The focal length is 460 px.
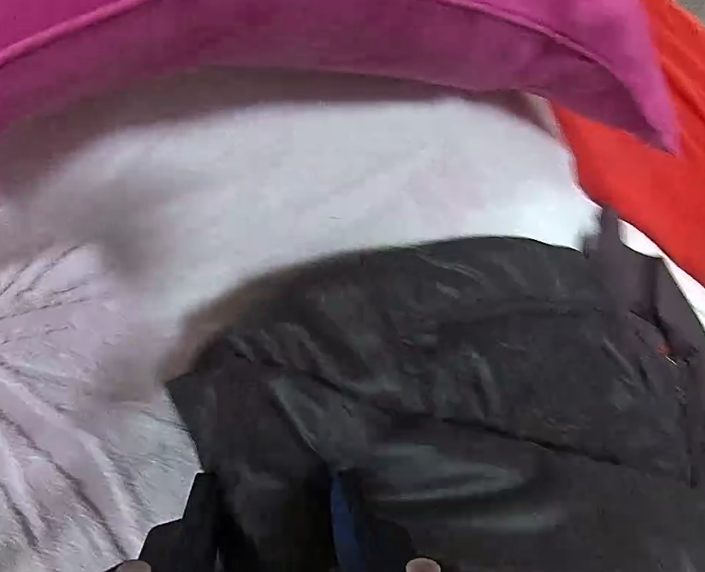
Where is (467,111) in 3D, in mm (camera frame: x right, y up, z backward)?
(53, 78, -187)

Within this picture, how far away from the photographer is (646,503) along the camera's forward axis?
0.475 ft

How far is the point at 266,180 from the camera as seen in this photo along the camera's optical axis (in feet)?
0.517

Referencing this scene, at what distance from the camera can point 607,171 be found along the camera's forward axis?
39.1 cm

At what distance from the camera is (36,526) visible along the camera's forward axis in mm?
82

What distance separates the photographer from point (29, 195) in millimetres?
136

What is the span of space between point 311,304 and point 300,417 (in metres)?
0.034

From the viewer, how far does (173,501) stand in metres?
0.103

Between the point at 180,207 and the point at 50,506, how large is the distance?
107 mm

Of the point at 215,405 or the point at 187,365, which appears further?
the point at 187,365

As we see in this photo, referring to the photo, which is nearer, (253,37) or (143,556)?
(143,556)

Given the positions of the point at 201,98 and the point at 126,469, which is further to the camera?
the point at 201,98

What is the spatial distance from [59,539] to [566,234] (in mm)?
243

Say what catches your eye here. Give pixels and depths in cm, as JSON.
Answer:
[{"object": "jacket", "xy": [494, 416], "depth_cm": 13.5}]

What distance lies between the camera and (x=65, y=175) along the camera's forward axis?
0.139 m

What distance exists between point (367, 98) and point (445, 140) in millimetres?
36

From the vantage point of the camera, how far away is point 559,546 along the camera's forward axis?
0.119 meters

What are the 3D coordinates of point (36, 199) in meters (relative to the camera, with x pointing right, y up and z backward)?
(-0.114, 0.038, -0.137)
